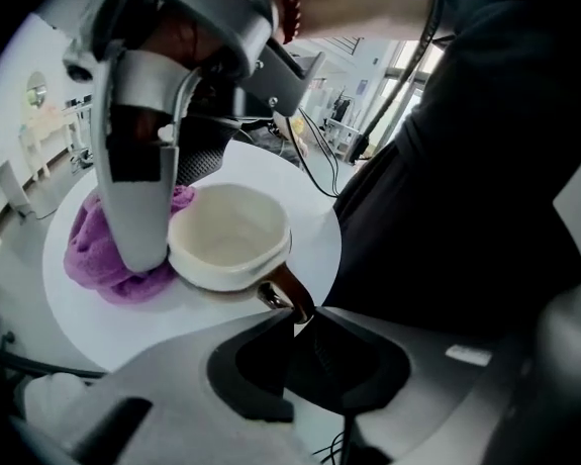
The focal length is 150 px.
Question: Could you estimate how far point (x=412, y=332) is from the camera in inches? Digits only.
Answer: 1.9

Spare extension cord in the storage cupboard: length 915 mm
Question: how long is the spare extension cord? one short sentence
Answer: The spare extension cord is 915 mm long.

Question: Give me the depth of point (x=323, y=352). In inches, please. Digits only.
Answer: 3.2

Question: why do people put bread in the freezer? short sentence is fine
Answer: Freezing bread slows mould and staling so it keeps for longer.

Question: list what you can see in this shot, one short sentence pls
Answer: A cream mug with a brown handle and a purple cloth are on a round white table, with gripper parts, cables, a person in dark clothes and a bright room around them.

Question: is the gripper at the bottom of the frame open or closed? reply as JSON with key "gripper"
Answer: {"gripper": "closed"}

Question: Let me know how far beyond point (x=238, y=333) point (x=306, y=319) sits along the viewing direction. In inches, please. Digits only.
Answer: 1.2

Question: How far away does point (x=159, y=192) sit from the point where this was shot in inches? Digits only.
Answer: 2.2

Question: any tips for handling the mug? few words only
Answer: Grip gently and keep it upright.

